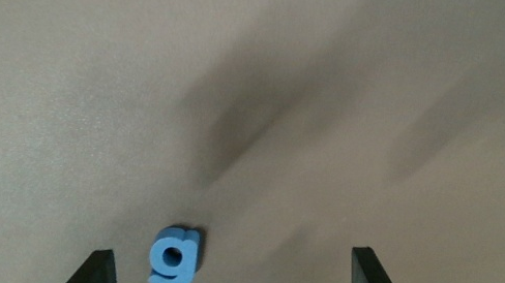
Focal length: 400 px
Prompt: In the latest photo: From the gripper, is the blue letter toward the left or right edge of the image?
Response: left

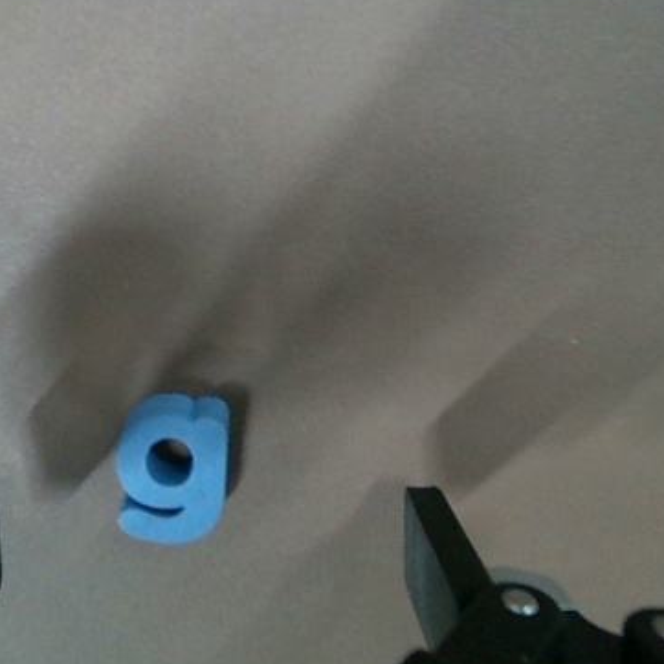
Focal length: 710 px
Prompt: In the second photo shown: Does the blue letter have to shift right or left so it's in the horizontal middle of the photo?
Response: right

